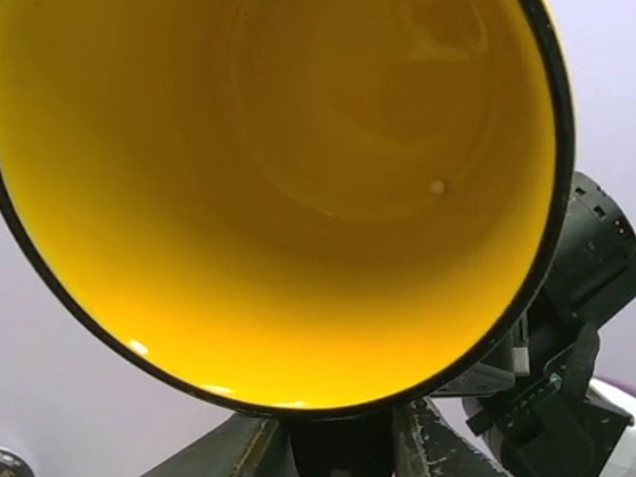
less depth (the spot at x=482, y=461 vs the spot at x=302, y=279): the spot at x=482, y=461
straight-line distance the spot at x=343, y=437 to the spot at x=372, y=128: 0.08 metres
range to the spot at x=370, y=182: 0.16 metres
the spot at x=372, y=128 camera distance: 0.16 metres
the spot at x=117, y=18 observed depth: 0.11 metres
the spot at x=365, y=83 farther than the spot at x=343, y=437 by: 0.03 metres
